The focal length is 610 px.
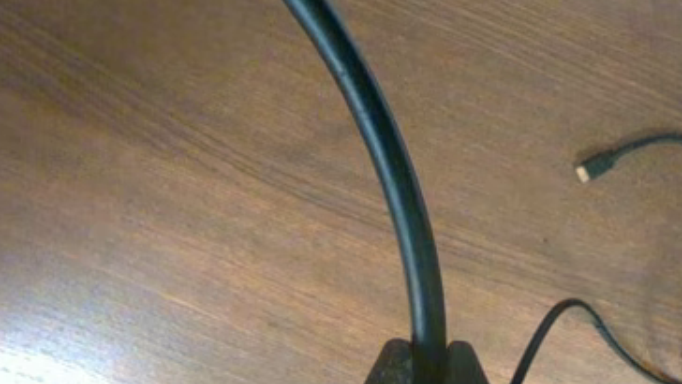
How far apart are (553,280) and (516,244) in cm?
4.0

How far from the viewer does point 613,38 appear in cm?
46.2

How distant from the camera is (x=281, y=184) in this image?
1.609ft

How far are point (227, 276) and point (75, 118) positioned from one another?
0.579 feet

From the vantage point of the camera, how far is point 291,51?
0.499m

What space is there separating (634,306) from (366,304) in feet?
0.675

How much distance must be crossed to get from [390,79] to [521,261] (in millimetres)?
177

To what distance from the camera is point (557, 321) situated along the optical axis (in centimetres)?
45.0

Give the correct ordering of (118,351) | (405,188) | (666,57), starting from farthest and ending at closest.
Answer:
(118,351) → (666,57) → (405,188)

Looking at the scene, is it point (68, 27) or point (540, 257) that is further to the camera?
point (68, 27)

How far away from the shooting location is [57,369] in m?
0.503

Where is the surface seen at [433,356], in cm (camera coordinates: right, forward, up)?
(1.3, 8.6, -2.3)

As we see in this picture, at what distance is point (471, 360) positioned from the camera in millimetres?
84

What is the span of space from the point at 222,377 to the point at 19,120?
260 mm

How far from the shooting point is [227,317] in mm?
487

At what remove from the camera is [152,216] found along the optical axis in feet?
1.650

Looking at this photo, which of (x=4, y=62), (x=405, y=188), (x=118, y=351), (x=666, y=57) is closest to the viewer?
(x=405, y=188)

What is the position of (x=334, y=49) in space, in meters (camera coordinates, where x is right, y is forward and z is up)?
(-0.001, 0.089, 0.021)

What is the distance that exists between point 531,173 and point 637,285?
0.392 ft

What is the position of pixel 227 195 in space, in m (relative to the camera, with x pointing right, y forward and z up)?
(-0.086, 0.496, -0.002)

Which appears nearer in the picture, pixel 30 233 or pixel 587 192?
pixel 587 192

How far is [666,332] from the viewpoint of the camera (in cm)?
43.7
